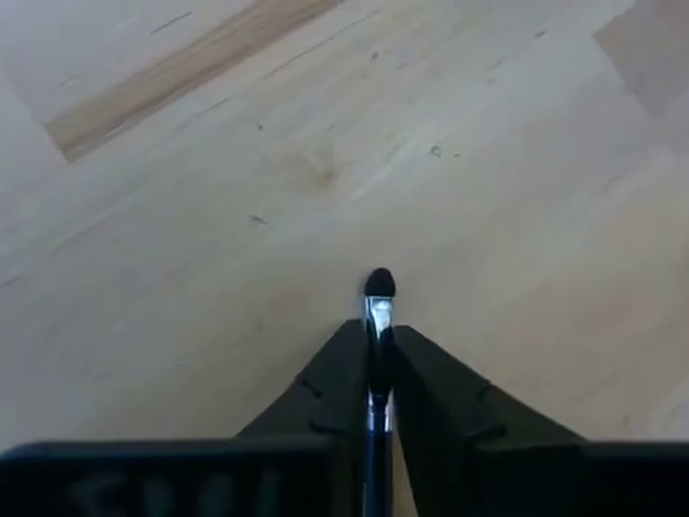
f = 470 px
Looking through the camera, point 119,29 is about 9.6 cm away.
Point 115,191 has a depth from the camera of 9.3 cm.
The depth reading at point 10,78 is 9.2 cm.
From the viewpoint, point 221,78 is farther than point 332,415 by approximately 3.4 cm.
